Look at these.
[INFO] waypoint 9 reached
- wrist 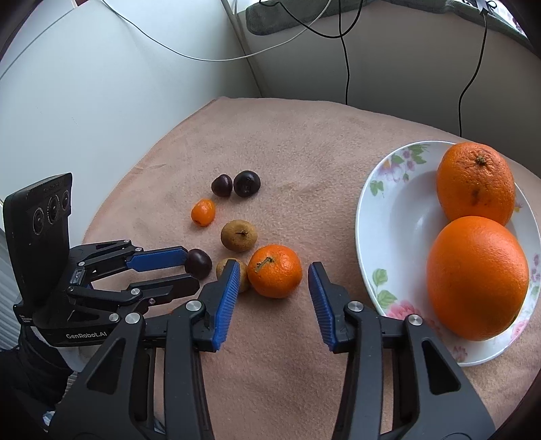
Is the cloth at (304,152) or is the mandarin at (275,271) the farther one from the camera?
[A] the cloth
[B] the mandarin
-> [A] the cloth
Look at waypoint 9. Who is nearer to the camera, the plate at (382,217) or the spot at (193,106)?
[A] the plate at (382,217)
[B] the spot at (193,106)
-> [A] the plate at (382,217)
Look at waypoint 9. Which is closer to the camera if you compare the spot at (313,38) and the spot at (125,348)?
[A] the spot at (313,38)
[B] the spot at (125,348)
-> [B] the spot at (125,348)
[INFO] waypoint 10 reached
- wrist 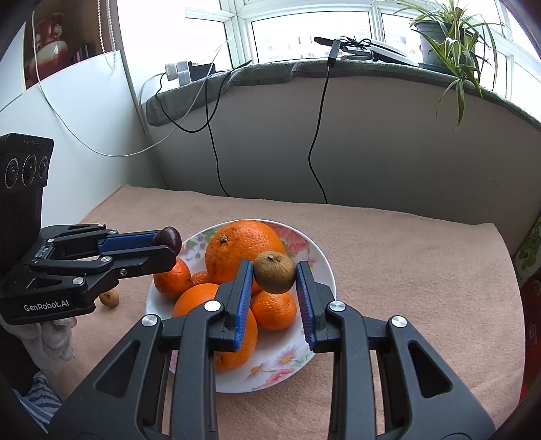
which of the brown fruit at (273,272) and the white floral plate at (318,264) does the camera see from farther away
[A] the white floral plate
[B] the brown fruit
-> [A] the white floral plate
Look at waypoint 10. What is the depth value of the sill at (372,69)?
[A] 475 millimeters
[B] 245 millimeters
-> [B] 245 millimeters
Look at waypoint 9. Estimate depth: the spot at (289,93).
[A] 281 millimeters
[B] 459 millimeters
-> [B] 459 millimeters
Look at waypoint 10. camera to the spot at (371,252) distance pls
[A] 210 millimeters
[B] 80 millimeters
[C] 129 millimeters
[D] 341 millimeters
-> [A] 210 millimeters
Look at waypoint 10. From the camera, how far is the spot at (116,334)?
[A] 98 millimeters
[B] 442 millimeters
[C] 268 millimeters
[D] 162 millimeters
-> [D] 162 millimeters
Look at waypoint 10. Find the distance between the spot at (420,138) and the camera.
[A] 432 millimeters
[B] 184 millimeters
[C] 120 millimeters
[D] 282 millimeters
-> [D] 282 millimeters
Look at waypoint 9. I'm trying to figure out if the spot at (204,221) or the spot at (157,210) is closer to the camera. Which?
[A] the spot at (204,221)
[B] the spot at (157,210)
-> [A] the spot at (204,221)
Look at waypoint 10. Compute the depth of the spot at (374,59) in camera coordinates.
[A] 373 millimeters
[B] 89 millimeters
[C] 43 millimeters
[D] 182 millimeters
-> [A] 373 millimeters
